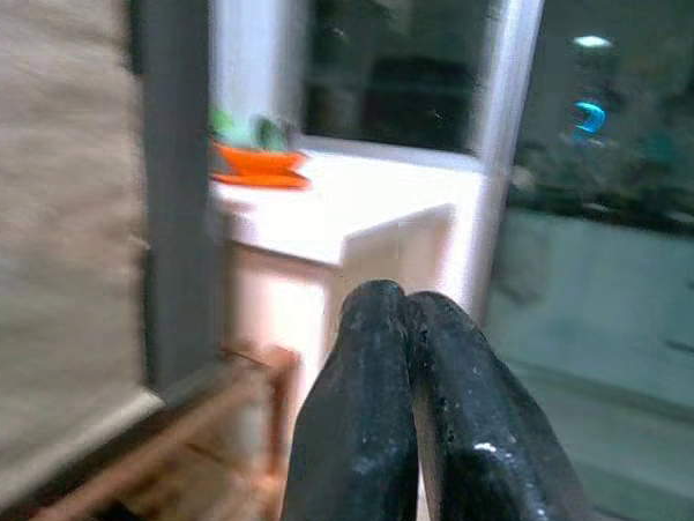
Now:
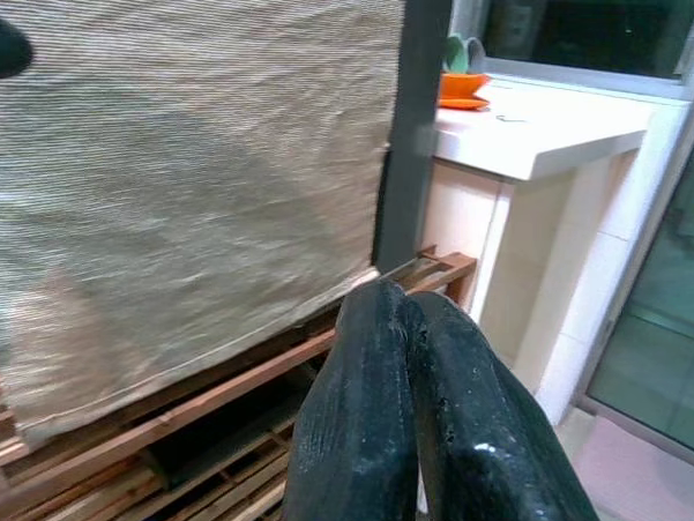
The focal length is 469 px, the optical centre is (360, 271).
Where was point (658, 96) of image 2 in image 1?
[464, 168]
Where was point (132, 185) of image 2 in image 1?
out of view
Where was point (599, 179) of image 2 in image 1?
[424, 248]
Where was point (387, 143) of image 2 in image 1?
[139, 241]
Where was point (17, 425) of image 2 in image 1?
out of view
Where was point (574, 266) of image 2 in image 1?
hidden
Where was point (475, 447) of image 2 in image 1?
on the gripper
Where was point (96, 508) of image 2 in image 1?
out of view
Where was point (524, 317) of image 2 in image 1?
hidden
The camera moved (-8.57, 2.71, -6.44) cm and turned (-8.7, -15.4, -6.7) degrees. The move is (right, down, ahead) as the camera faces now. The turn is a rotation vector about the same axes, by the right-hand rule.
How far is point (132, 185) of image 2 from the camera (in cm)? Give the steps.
Match in image 1: out of view, so can't triangulate
Estimated depth ≈ 27.6 cm
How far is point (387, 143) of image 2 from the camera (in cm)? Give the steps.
Match in image 1: (139, 241)
Lens distortion: small
With the camera's turn undone = (139, 241) rotated by (8.7, 15.4, 6.7) degrees = (284, 156)
Disparity in x = 284 − 387 = -103 px
Pixels from centre = 284 − 360 = -76 px
Depth = (focal length × move right − pixels from centre × move ahead) ÷ disparity = (469 × (-8.57) − (-76) × (-6.44)) ÷ (-103) = (-4019.33 − 489.44) ÷ (-103) = -4508.77 ÷ (-103) = 43.8 cm
